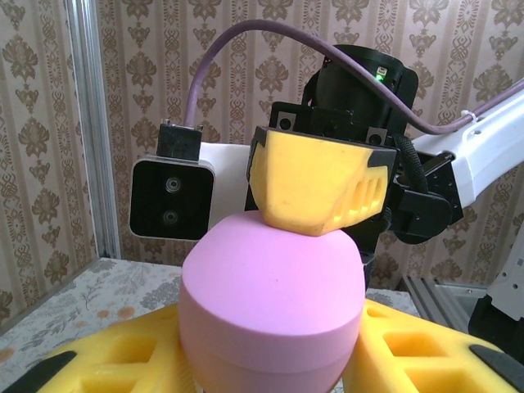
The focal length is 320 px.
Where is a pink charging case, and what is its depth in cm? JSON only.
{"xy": [272, 298], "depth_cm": 6.0}
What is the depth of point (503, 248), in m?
0.690
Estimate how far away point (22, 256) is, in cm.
58.2
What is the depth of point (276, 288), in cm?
6.3
